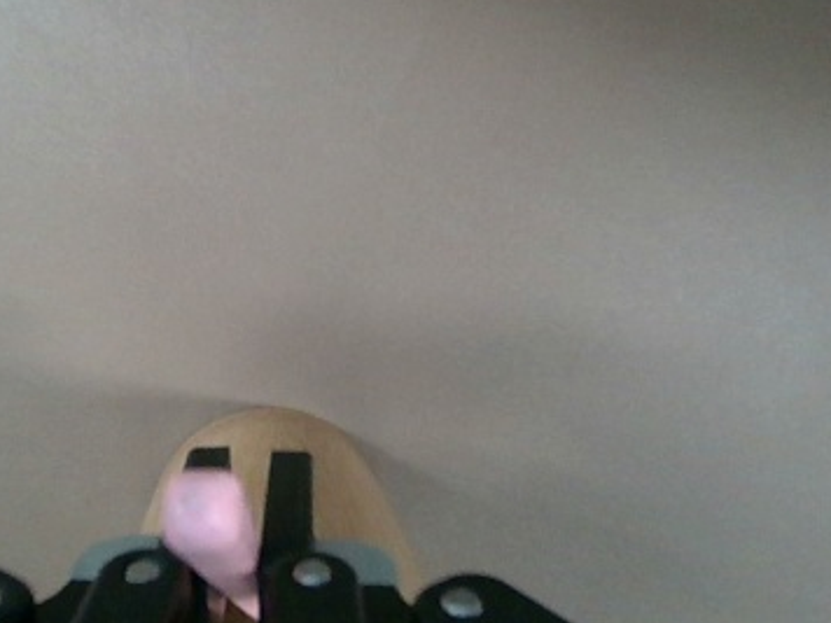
- closer: the tan cup or the pink chopstick: the pink chopstick
- the pink chopstick est. width: 14 millimetres
